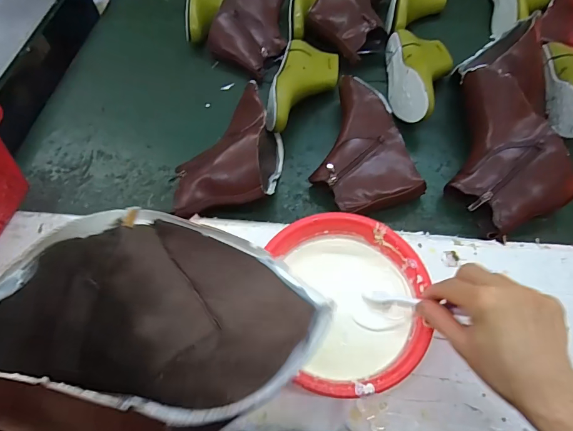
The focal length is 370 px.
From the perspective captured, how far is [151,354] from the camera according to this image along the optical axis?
0.770ft

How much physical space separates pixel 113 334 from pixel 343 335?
0.25 metres

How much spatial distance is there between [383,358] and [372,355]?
1.2cm

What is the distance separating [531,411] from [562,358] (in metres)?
0.05

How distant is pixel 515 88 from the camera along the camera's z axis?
0.55 metres

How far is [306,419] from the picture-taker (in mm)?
392

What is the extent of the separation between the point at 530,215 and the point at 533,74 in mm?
253

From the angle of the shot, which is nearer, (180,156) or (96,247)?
(96,247)

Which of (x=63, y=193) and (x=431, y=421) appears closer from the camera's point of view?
(x=431, y=421)

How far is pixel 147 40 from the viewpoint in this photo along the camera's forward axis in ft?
2.67

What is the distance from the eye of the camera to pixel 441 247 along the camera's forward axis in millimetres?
488

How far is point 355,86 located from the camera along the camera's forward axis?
24.03 inches

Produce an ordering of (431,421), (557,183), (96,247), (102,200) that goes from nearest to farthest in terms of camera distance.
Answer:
1. (96,247)
2. (431,421)
3. (557,183)
4. (102,200)

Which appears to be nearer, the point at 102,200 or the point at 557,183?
the point at 557,183

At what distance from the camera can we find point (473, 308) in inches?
11.62

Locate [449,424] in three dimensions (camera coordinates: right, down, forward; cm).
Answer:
(17.4, 22.2, 39.1)

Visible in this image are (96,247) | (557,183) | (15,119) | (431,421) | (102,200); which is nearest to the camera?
(96,247)

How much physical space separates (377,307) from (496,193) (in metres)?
0.25

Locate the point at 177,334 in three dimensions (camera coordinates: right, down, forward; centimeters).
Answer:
(-7.2, 7.9, 24.3)

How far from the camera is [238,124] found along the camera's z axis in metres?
0.56

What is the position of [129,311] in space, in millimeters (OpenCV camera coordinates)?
(-100, 61, 234)

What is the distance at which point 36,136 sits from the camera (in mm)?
689

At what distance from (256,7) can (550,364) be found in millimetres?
775
